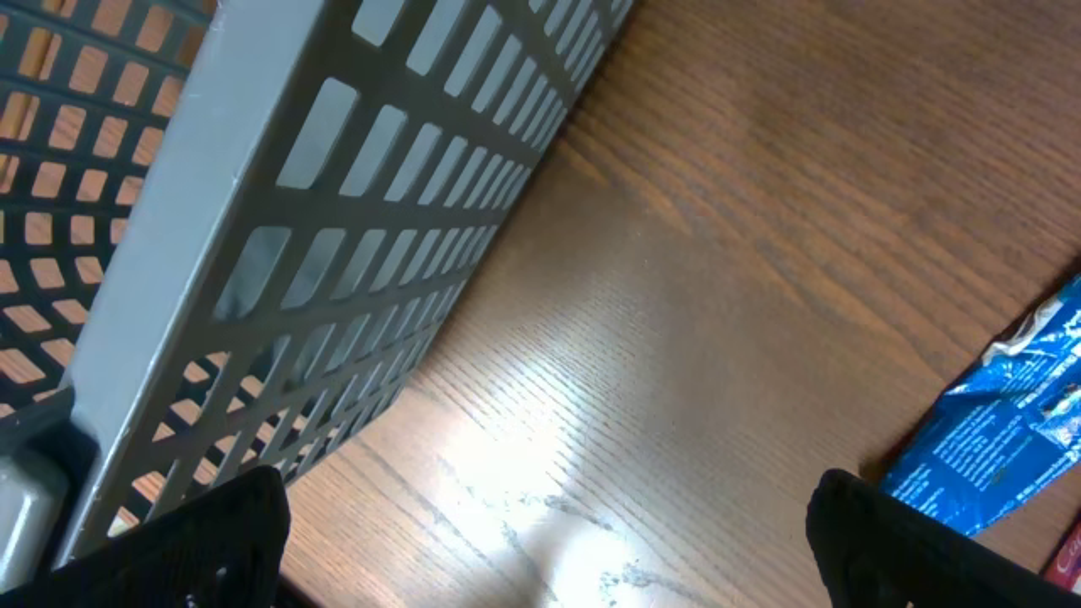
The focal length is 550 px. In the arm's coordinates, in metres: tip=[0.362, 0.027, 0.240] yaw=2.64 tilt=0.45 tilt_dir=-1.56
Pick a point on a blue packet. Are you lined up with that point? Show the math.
Blue packet: at (997, 445)
Where the gripper would land: (636, 331)
Gap right in the image ≈ 0.184 m
Gap up in the image ≈ -0.048 m
Image right, in the arm's axes = (cos(yaw), sin(yaw)) = (cos(2.64), sin(2.64)) = (-0.877, 0.481)
Image up, in the arm's axes = (-sin(yaw), cos(yaw)) = (-0.481, -0.877)
Move = gap right × image right + gap up × image up = 0.184 × (-0.877, 0.481) + (-0.048) × (-0.481, -0.877) = (-0.138, 0.131) m
Target = tip + move = (0.362, 0.027) + (-0.138, 0.131) = (0.224, 0.158) m
Length of the move = √((-0.138)² + 0.131²) = 0.190 m
Lined up (within 0.02 m)? 0.190 ≥ 0.02, so no
